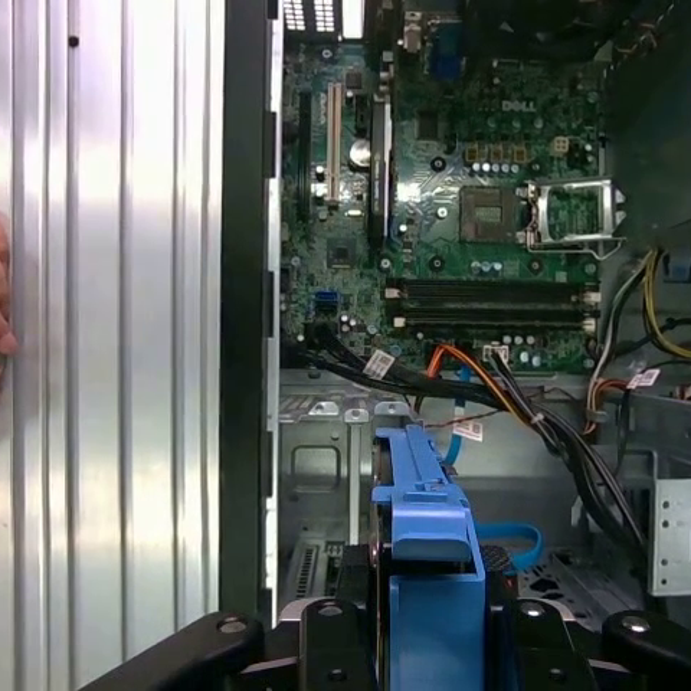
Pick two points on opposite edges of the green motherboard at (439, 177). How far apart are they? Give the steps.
Physical size ~ 20.6 cm
Endpoints: (437, 340), (442, 65)
Size in pixels = sqrt((442 - 437)**2 + (340 - 65)**2) = 275 px
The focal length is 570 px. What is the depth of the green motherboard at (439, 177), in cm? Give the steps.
Depth = focal length * physical size / size in pixels = 570 * 20.6 / 275 = 42.7 cm
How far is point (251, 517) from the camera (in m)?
0.266
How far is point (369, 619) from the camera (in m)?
0.118
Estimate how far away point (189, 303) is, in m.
0.437
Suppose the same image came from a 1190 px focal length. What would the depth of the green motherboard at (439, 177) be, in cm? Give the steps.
Depth = focal length * physical size / size in pixels = 1190 * 20.6 / 275 = 89.1 cm
